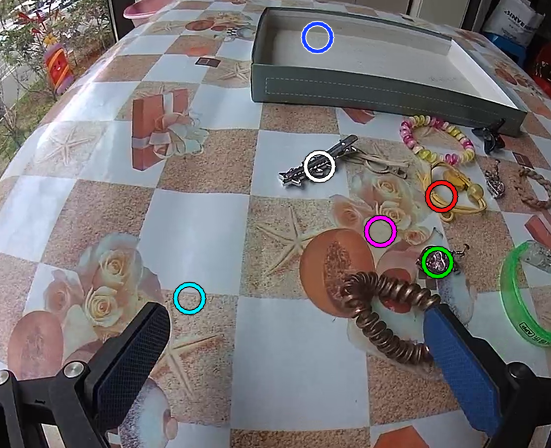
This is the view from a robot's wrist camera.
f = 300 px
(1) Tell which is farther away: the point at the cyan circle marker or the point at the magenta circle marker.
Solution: The point at the magenta circle marker
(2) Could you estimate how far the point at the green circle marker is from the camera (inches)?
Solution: 6.2 inches
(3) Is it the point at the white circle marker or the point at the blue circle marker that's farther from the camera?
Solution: The point at the blue circle marker
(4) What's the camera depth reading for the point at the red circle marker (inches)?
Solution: 7.6 inches
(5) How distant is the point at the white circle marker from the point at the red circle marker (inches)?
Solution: 3.6 inches
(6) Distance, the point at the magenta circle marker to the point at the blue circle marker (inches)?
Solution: 12.1 inches
